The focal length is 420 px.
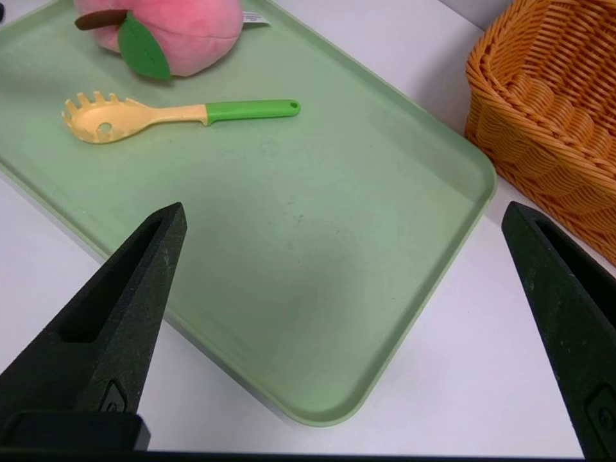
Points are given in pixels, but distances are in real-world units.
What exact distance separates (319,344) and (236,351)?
0.178 ft

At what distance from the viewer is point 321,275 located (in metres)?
0.30

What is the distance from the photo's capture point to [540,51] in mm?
400

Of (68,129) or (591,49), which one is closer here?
(68,129)

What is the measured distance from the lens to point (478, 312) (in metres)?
0.31

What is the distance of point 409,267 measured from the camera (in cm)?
31.2

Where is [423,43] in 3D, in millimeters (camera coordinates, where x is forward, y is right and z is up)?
(424, 118, 191)

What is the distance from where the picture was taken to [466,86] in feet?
1.34

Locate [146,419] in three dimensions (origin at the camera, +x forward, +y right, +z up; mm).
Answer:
(241, -94, -110)

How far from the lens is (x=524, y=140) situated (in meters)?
0.30

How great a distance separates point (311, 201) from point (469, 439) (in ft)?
0.64

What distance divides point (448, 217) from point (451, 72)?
0.17 m

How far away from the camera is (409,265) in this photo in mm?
312

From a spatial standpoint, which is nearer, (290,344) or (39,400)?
(39,400)

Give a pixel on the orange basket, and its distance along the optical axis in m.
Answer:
(573, 154), 0.276 m

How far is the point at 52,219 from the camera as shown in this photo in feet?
0.92

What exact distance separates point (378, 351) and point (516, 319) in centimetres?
11.4

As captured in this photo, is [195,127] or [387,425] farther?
[195,127]
